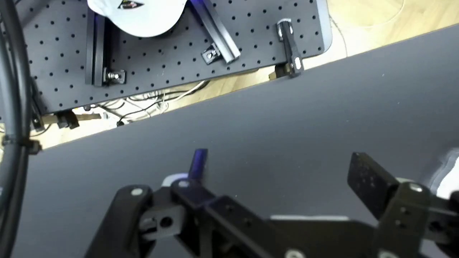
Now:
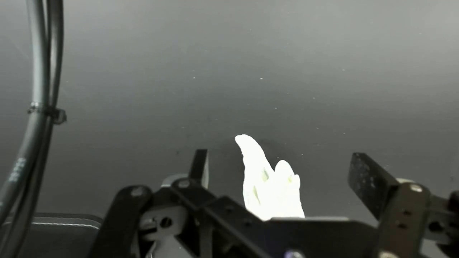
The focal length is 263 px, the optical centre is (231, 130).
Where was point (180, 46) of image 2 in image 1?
hidden
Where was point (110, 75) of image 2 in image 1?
hidden
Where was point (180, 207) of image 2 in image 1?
on the gripper
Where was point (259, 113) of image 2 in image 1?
hidden
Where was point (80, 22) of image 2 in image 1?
[73, 205]
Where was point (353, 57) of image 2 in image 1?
[301, 155]
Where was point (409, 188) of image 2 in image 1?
on the gripper
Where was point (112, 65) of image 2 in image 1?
hidden
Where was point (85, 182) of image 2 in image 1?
out of view
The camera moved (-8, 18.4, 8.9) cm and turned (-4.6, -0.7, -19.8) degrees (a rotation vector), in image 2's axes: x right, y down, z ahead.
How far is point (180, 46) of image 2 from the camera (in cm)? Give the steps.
Match in image 1: hidden, so can't triangulate
Depth ~ 46.5 cm
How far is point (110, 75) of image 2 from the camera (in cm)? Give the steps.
Match in image 1: hidden, so can't triangulate
Depth ~ 48.0 cm
